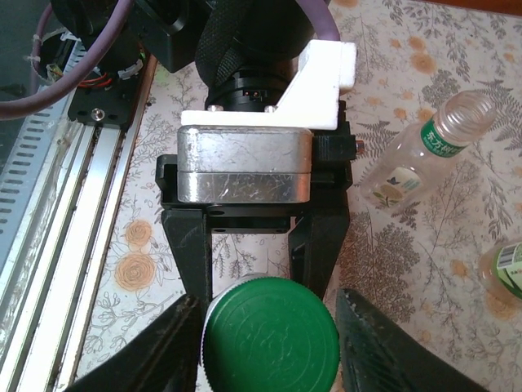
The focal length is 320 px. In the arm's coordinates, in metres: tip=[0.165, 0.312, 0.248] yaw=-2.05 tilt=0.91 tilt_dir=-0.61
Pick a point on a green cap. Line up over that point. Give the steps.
Green cap: pixel (269, 335)
Spot straight below the gripper: (268, 305)
Offset right in the image ≈ 0.000 m
Offset up in the image ≈ -0.008 m
Image right, in the arm's axes = (cos(yaw), sin(yaw)) = (cos(-2.05), sin(-2.05)) = (-0.461, -0.887)
Image up, in the arm's axes = (-sin(yaw), cos(yaw)) = (0.887, -0.461)
Move = offset right × image right + offset up × image up = 0.000 × (-0.461, -0.887) + (-0.008) × (0.887, -0.461) = (-0.007, 0.004) m
Goal = tip + move = (0.165, 0.312) + (-0.007, 0.004) = (0.158, 0.316) m
Distance to move = √((-0.007)² + 0.004²) = 0.008 m
Lined up before moving (within 0.02 m)? 0.008 < 0.02, so yes
